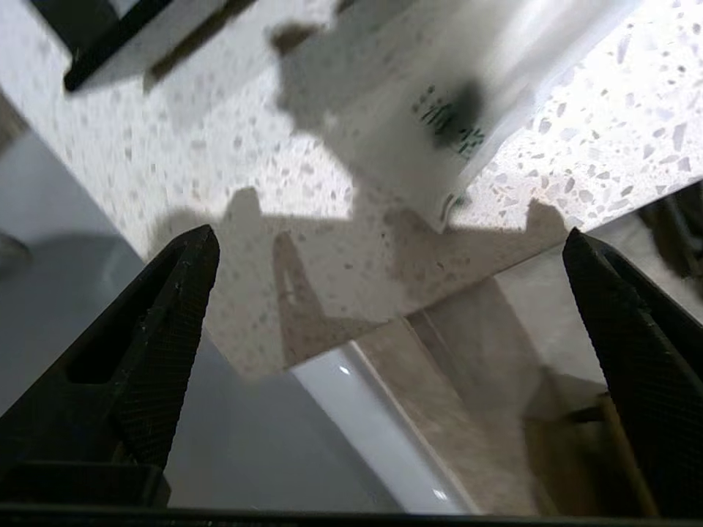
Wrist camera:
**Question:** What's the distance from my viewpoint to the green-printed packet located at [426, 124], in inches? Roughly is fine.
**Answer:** 6 in

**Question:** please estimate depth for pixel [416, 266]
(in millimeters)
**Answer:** 176 mm

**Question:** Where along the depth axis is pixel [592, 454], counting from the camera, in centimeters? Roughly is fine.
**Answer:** 112 cm

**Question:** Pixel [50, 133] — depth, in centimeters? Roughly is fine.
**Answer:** 18 cm

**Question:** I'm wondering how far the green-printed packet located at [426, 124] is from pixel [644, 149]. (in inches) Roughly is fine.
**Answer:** 3 in

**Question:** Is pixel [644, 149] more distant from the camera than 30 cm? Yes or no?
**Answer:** no

